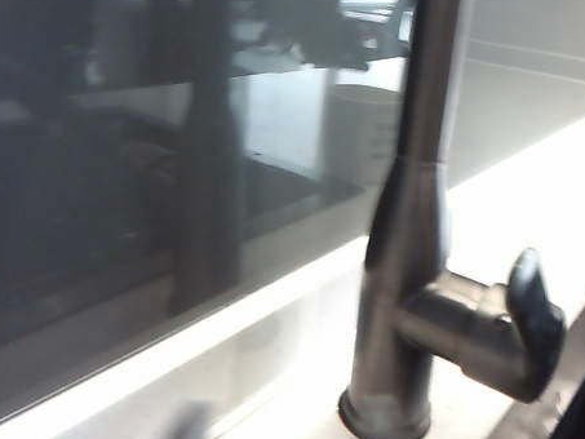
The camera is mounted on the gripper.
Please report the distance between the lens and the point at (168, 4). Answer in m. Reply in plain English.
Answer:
I'd say 0.221 metres.
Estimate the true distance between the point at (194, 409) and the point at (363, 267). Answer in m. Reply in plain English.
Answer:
My estimate is 0.101 metres.
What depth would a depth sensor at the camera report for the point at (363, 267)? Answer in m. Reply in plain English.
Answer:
Around 0.279 metres.
